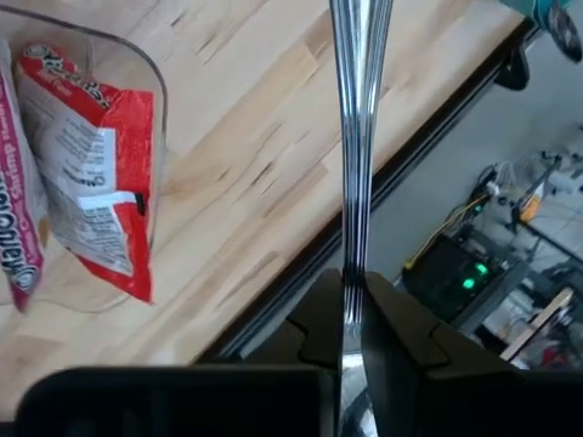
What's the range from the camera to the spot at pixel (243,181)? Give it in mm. 405 mm
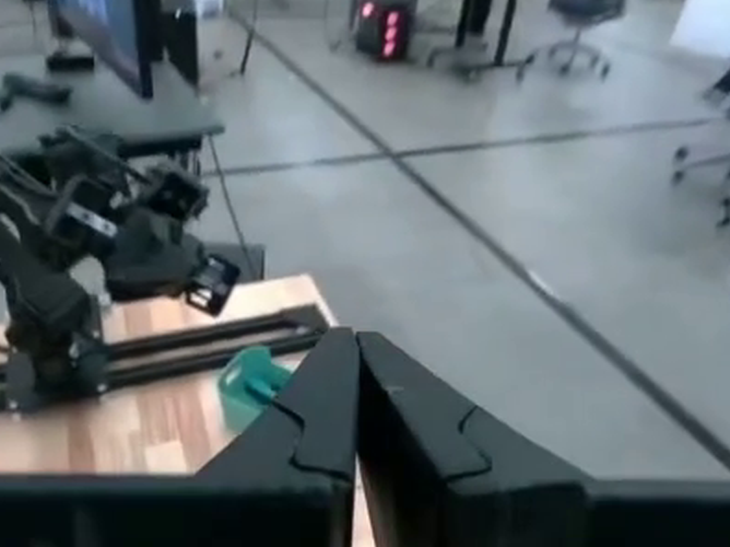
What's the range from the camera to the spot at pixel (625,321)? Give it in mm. 2582 mm
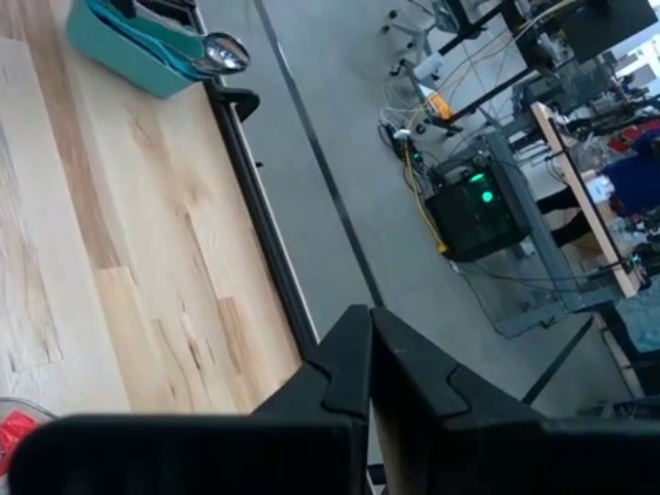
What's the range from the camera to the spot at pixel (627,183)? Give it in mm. 2871 mm
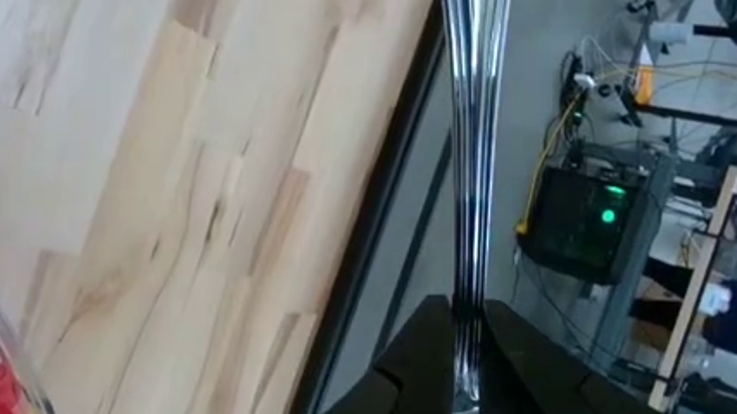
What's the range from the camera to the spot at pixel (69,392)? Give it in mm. 355 mm
